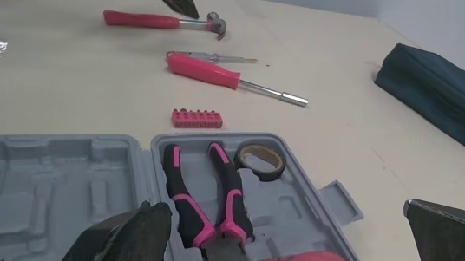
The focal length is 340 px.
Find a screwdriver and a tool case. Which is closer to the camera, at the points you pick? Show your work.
Screwdriver: at (186, 66), depth ≈ 38.4 cm
Tool case: at (56, 184), depth ≈ 22.5 cm
Compare the depths: 22.5 < 38.4
Closer: tool case
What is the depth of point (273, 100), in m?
0.41
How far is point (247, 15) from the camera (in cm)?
61.7
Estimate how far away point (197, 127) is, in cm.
32.5
